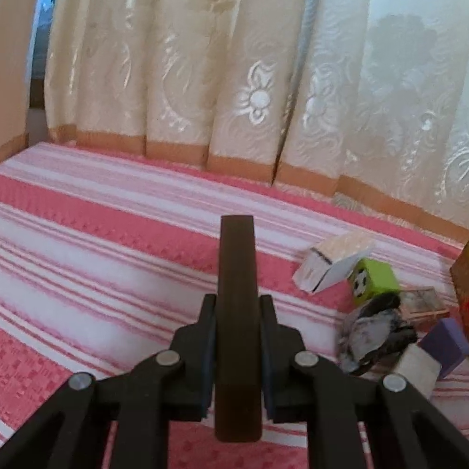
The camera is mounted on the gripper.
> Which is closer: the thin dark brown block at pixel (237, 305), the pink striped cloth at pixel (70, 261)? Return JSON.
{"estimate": "thin dark brown block"}
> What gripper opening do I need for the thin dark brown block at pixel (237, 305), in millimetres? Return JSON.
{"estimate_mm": 15}
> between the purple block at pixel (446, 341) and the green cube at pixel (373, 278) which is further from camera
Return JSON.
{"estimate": "green cube"}
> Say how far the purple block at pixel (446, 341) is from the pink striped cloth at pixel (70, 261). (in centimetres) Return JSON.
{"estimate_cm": 31}
